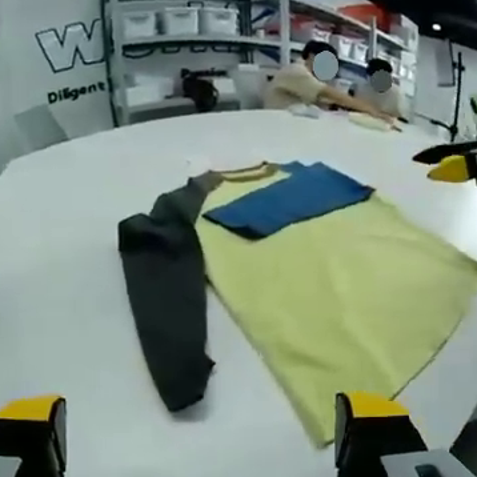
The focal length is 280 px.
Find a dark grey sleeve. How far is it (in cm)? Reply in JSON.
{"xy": [159, 243], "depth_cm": 30.3}
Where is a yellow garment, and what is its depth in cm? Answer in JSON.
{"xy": [351, 296], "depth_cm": 24.7}
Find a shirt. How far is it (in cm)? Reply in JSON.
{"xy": [295, 85], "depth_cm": 131.1}
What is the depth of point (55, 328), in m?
0.238
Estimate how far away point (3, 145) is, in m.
1.694
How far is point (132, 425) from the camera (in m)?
0.171
